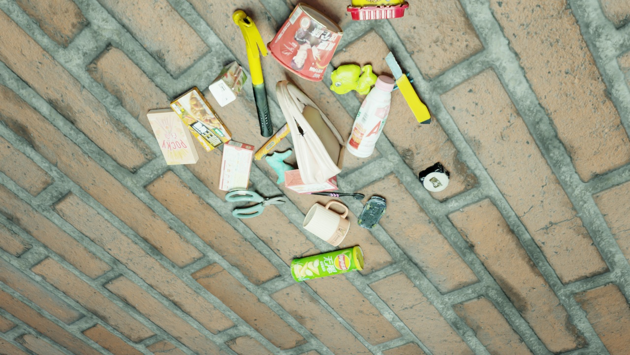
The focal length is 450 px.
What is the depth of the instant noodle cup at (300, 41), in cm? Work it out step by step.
Edges: (324, 15), (288, 70)
True size across the line of sight ≈ 13.5 cm
Apparent size = sqrt((324 - 288)^2 + (70 - 15)^2) = 66 px
Distance = focal length * true size / apparent size = 450 * 13.5 / 66 = 92.0 cm
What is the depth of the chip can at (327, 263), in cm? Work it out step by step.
Edges: (290, 270), (363, 257)
True size across the line of sight ≈ 22.2 cm
Apparent size = sqrt((363 - 290)^2 + (270 - 257)^2) = 74 px
Distance = focal length * true size / apparent size = 450 * 22.2 / 74 = 135.0 cm
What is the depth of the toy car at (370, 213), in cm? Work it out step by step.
Edges: (381, 196), (365, 228)
True size across the line of sight ≈ 9.7 cm
Apparent size = sqrt((381 - 365)^2 + (228 - 196)^2) = 36 px
Distance = focal length * true size / apparent size = 450 * 9.7 / 36 = 121.2 cm
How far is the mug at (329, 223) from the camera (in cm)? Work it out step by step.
Edges: (309, 208), (347, 231)
True size across the line of sight ≈ 12.3 cm
Apparent size = sqrt((347 - 309)^2 + (231 - 208)^2) = 44 px
Distance = focal length * true size / apparent size = 450 * 12.3 / 44 = 125.8 cm
